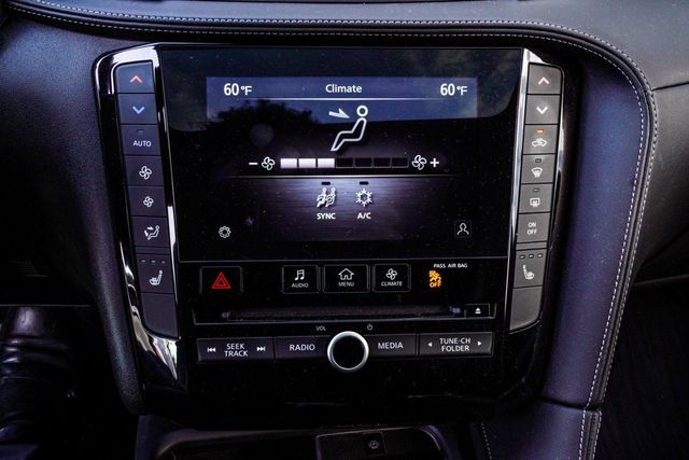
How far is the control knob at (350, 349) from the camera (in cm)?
39.5
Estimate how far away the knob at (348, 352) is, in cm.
39.5
